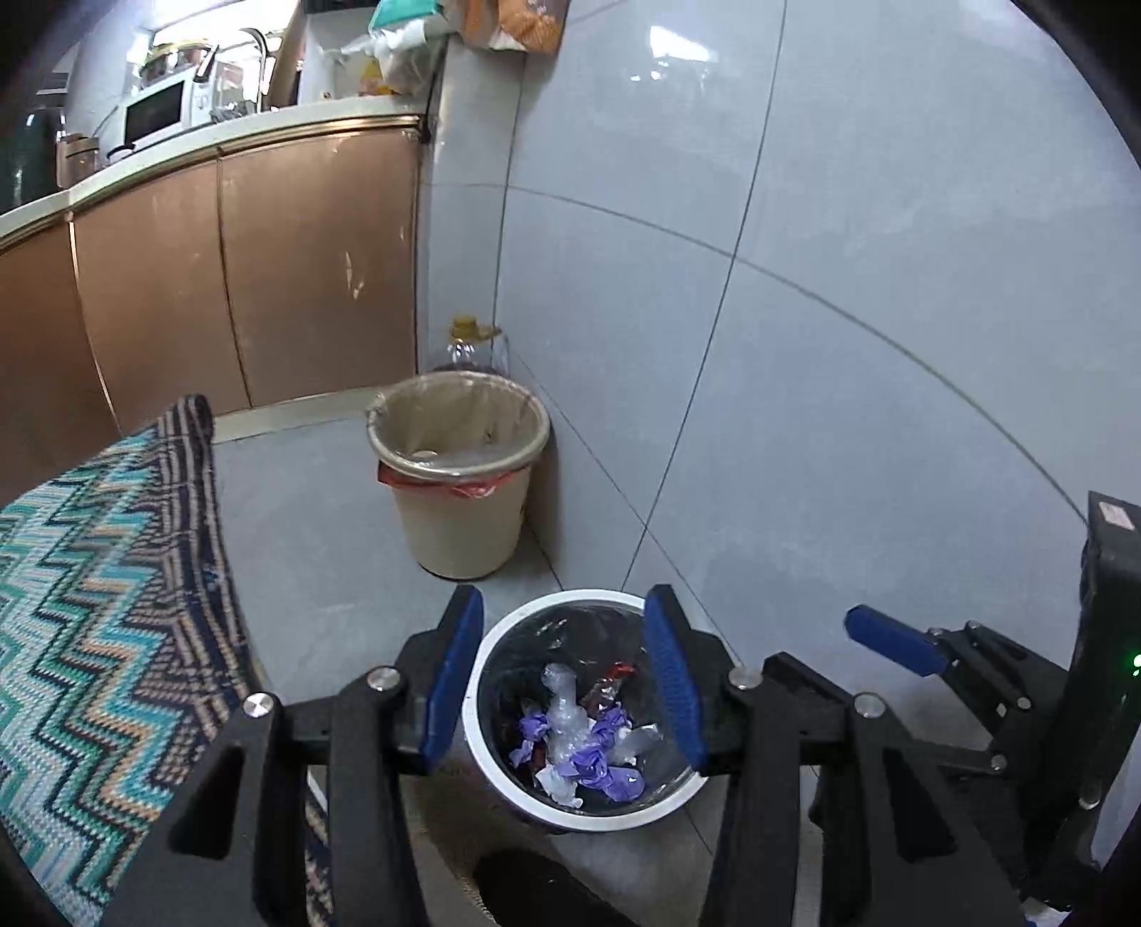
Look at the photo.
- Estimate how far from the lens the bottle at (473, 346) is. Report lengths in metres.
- approx. 0.770 m
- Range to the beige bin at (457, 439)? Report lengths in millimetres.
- approx. 782 mm
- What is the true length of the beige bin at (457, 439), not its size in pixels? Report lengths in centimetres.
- approx. 34.7 cm
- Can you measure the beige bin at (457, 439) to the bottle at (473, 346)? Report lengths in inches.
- approx. 6.9 in
